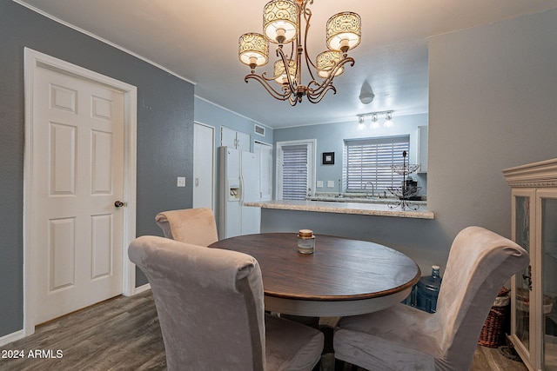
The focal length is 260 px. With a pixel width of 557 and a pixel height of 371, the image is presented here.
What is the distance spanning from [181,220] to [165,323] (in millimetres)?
958

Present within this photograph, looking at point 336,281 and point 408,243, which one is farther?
point 408,243

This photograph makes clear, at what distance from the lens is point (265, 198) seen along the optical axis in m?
5.43

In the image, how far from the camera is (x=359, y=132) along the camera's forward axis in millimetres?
4816

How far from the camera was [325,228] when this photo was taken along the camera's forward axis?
2.62 meters

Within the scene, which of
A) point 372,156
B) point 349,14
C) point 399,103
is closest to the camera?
point 349,14

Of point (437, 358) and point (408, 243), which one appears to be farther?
point (408, 243)

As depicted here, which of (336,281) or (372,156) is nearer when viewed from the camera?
(336,281)

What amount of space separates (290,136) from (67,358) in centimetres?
466

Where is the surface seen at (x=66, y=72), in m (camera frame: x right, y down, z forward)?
(-1.67, -0.89, 2.06)

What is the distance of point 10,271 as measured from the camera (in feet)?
5.82

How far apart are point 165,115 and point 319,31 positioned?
70.4 inches

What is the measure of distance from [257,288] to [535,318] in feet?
5.27

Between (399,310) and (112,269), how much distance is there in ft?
8.05

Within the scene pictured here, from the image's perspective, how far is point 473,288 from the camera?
0.93 metres

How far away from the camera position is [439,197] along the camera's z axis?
2.15 metres

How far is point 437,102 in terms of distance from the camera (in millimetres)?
2170

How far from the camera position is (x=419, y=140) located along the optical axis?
4.08 metres

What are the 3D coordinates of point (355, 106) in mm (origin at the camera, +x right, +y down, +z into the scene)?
(1196, -1230, 4074)

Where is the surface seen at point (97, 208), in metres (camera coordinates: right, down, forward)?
(-1.61, 0.21, 2.33)

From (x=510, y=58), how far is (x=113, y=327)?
3589mm

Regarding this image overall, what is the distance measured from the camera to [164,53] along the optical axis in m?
2.49

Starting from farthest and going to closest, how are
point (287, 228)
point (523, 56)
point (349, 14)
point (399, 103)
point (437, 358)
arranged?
point (399, 103) > point (287, 228) > point (523, 56) > point (349, 14) > point (437, 358)
